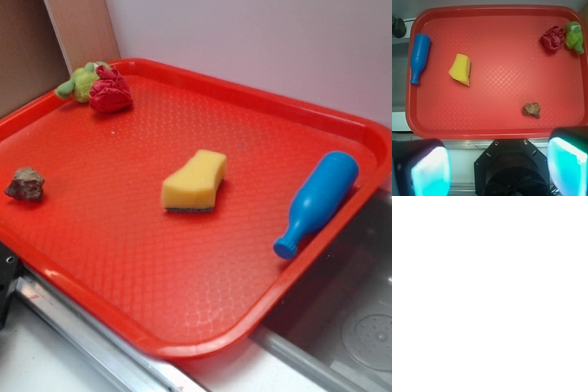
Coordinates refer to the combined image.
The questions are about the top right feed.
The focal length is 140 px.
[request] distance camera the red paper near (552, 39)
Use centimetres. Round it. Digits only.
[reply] 27
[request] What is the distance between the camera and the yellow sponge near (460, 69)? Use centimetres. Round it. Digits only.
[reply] 27
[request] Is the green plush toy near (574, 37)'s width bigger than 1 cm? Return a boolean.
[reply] True
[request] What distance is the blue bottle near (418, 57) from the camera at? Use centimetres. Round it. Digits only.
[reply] 27
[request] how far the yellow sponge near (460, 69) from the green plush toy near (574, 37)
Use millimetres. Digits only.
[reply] 250
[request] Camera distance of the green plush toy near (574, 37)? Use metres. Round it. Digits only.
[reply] 0.28
